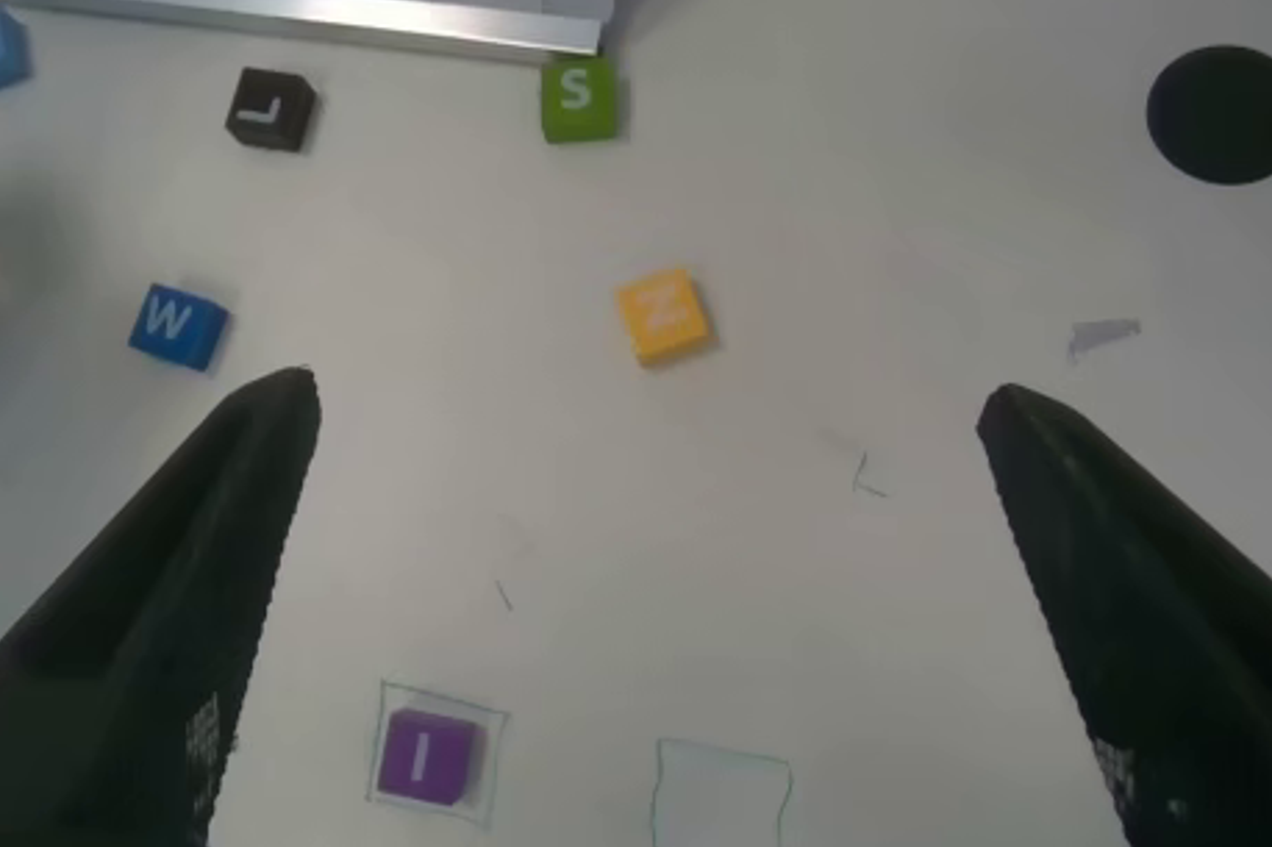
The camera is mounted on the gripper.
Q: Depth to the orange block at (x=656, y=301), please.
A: The orange block at (x=656, y=301) sits about 35.2 cm away.
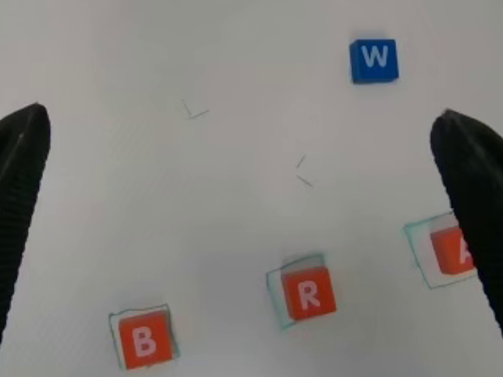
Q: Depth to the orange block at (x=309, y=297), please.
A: The orange block at (x=309, y=297) sits about 33.6 cm away.
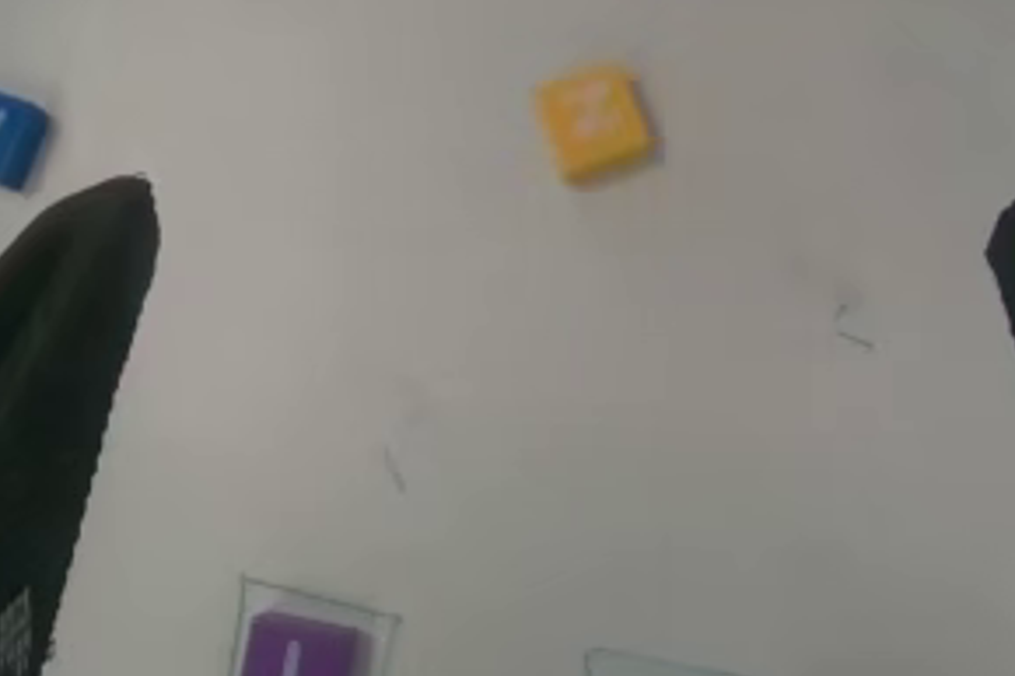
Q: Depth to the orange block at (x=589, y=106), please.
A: The orange block at (x=589, y=106) sits about 35.6 cm away.
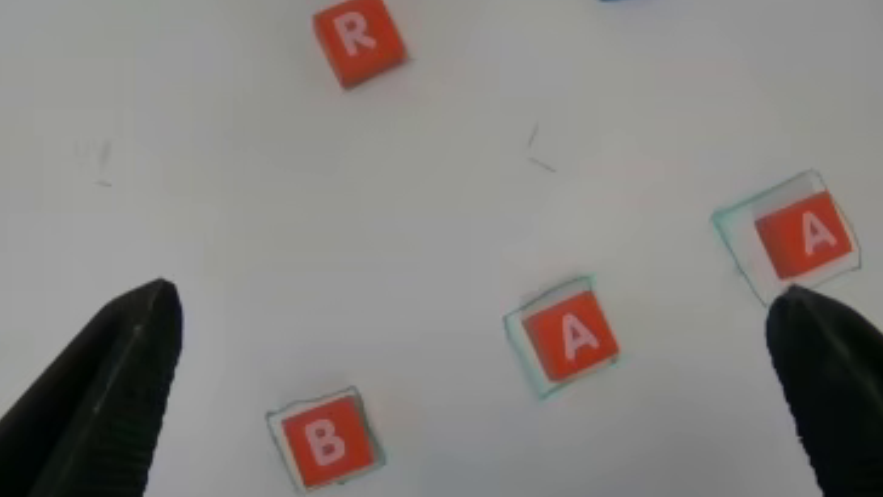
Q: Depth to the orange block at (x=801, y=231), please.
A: The orange block at (x=801, y=231) sits about 33.9 cm away.
